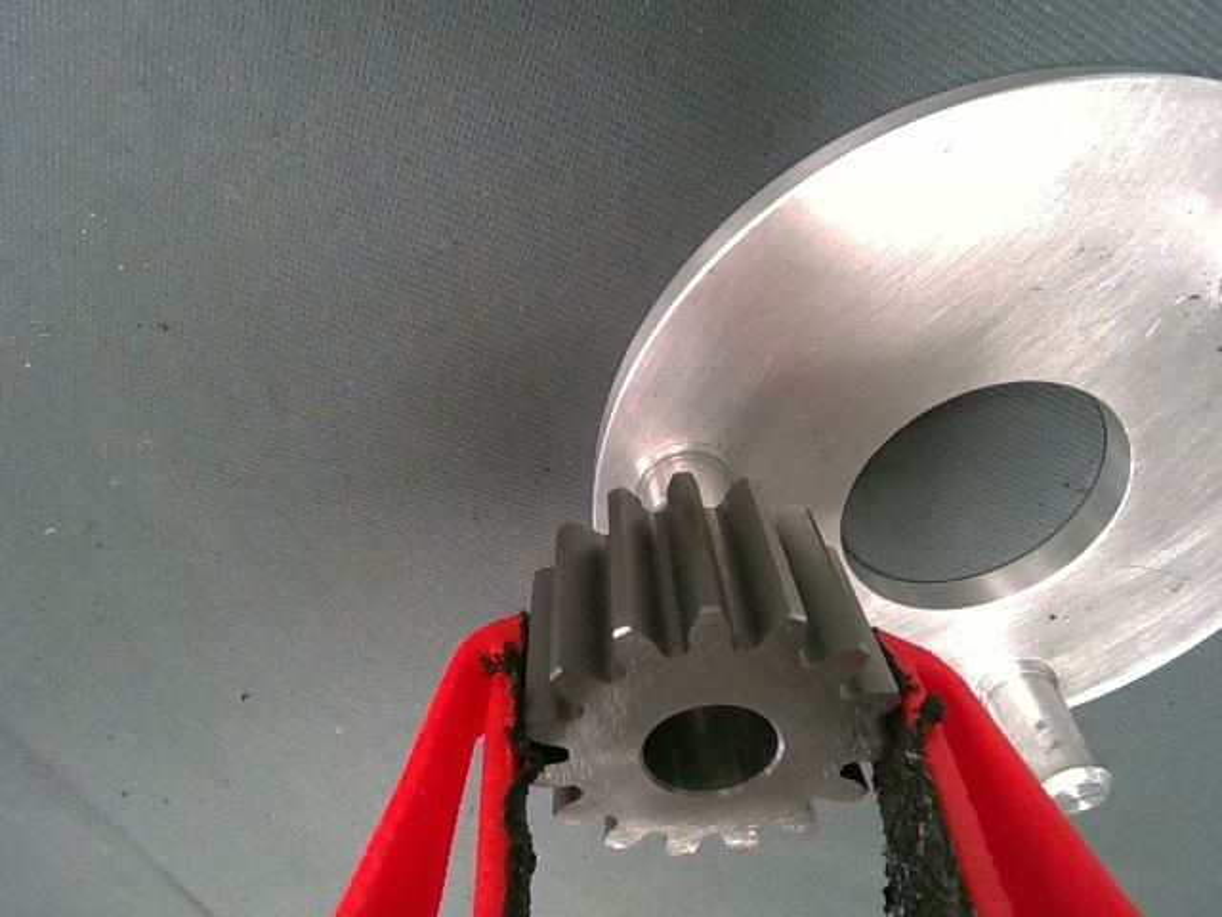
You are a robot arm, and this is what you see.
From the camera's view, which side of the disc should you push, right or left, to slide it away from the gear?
left
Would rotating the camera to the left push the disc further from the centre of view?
yes
